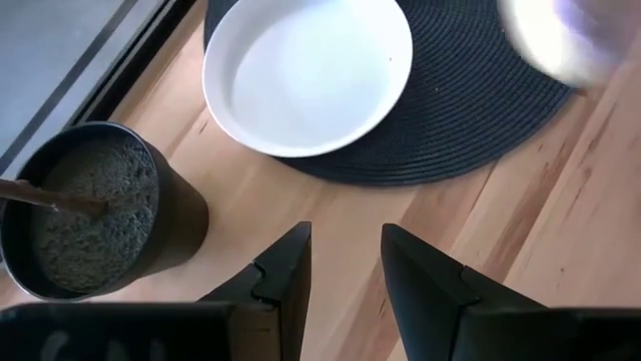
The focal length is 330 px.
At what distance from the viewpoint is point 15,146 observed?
4.757 ft

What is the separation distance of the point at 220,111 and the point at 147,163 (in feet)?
0.321

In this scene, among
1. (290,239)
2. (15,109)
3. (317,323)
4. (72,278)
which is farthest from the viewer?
(15,109)

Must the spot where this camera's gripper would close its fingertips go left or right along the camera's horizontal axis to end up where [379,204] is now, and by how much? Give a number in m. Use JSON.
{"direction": "right", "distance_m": 0.037}

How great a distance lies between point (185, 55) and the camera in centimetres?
35.0

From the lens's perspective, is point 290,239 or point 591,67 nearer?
point 290,239

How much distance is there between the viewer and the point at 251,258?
0.282 metres

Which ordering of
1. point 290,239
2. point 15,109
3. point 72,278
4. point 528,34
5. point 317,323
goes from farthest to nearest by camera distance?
point 15,109
point 528,34
point 317,323
point 72,278
point 290,239

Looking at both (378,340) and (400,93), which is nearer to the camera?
(378,340)

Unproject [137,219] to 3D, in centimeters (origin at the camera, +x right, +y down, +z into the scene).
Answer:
(-12.5, 2.4, 21.8)

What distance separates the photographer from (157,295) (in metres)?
0.288

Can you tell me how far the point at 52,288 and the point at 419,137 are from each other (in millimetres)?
290

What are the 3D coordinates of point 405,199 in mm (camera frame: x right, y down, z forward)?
(69, 12, 271)

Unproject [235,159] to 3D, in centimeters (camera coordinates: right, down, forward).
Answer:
(-8.2, -2.3, 30.8)

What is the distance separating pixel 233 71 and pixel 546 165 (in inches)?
11.58

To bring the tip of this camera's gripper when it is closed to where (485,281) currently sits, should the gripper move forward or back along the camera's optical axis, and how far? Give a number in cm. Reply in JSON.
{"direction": "back", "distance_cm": 4.2}

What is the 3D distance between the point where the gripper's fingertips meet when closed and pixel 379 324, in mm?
170

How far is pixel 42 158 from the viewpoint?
0.751 ft

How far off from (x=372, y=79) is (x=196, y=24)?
0.211 meters

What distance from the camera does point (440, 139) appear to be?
277mm

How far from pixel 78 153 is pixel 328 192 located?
192 mm

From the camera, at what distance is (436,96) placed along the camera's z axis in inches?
11.26

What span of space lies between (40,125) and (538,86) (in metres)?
1.885

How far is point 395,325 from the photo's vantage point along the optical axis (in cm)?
24.8

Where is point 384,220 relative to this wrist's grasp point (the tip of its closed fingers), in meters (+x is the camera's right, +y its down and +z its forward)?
(0.041, 0.011, 0.160)

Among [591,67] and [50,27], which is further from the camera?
[50,27]

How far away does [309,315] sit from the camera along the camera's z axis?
0.857 ft
